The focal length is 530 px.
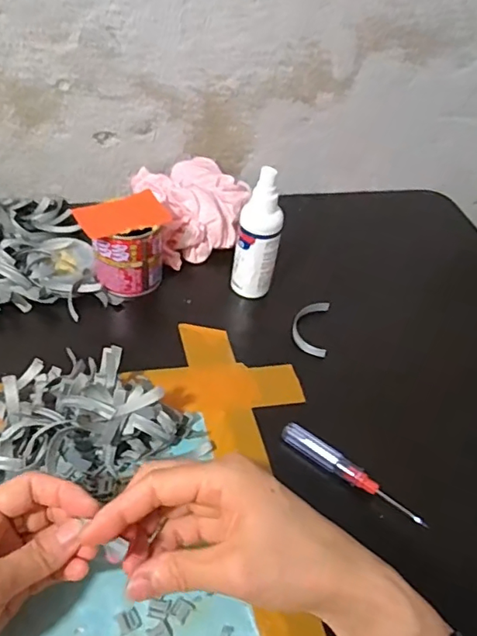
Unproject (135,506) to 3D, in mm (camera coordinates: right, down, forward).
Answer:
(-52, 96, 262)

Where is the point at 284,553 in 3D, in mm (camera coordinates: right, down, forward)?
(22, 114, 250)

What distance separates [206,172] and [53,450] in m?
0.356

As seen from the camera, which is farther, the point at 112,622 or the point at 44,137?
the point at 44,137

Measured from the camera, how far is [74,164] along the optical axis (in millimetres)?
589

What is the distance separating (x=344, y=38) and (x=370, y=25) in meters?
0.028

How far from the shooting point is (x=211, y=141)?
0.615m

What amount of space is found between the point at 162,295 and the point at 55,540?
31.5cm

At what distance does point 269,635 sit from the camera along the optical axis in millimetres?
317

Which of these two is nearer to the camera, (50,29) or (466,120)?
(50,29)

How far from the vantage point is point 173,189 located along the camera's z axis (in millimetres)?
557

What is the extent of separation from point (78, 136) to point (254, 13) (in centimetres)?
21.3

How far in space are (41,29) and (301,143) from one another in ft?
0.967

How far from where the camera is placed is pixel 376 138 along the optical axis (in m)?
0.654

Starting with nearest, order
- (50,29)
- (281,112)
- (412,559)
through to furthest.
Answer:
(50,29)
(412,559)
(281,112)

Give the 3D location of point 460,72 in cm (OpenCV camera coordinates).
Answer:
(25.0, -27.6, 63.1)

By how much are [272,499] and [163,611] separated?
12.4cm

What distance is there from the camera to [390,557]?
0.566 m

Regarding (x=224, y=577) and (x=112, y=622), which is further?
(x=112, y=622)

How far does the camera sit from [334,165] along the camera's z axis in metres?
0.665

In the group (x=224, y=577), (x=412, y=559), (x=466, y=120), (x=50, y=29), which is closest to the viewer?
(x=224, y=577)

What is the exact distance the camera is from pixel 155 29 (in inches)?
20.64

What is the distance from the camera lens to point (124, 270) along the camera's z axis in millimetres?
496
